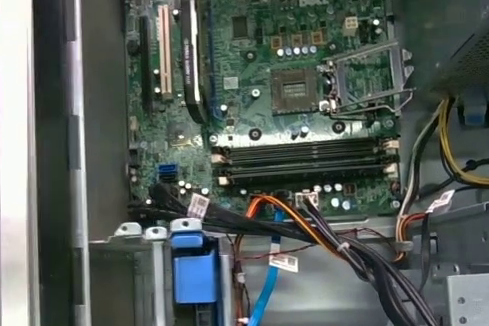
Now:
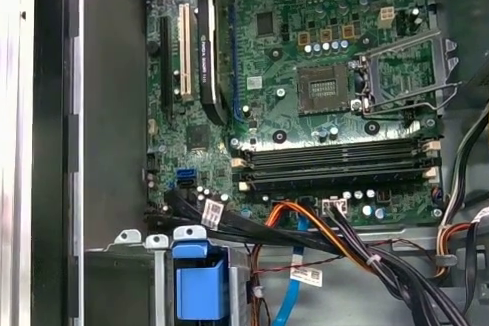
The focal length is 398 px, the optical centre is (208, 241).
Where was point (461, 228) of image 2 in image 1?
[416, 217]
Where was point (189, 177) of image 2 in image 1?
[171, 172]
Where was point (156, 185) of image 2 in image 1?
[138, 179]
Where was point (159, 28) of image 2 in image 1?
[138, 27]
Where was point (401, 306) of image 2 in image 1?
[366, 287]
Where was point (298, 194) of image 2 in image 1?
[273, 188]
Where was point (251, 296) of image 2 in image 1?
[234, 282]
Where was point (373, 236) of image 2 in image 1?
[341, 225]
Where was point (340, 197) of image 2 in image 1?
[311, 190]
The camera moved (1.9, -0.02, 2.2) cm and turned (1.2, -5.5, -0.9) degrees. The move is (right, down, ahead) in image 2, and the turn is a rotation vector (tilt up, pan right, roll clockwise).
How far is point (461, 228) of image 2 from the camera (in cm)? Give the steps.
In image 1: (416, 217)
Lens distortion: small
With the camera's turn undone = (416, 217) rotated by (-1.2, 5.5, 0.9) degrees = (467, 228)
Parallax in x = 467 - 461 = 6 px, too small to triangulate
Depth by eye ≈ 28.3 cm
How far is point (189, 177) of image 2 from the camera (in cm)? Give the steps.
In image 1: (171, 172)
Lens distortion: small
With the camera's turn undone = (171, 172) rotated by (-1.2, 5.5, 0.9) degrees = (210, 181)
Parallax in x = 210 - 189 = 21 px
Pixels from centre = 210 - 208 = 2 px
Depth = (focal length · move right - pixels from centre · move ahead) / parallax = (398 · 1.9 - 2 · 2.2) / 21 = (756.2 - 4.4) / 21 = 751.8 / 21 = 35.8 cm
